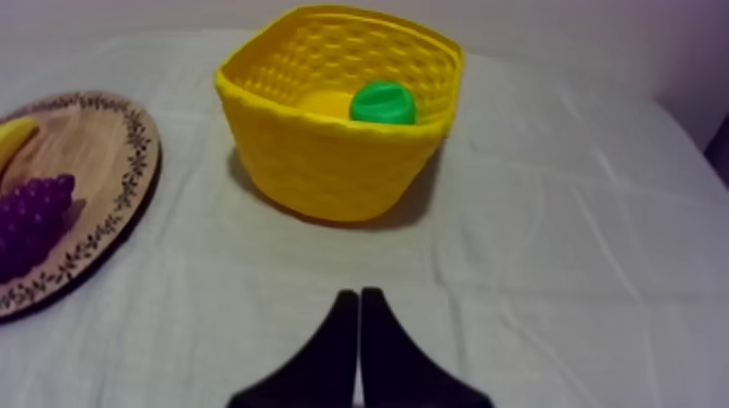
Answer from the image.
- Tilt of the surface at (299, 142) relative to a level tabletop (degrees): 83°
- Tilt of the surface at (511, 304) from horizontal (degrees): 0°
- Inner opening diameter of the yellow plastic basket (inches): 8.5 inches
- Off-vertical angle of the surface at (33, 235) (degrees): 19°
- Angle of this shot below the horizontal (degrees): 45°
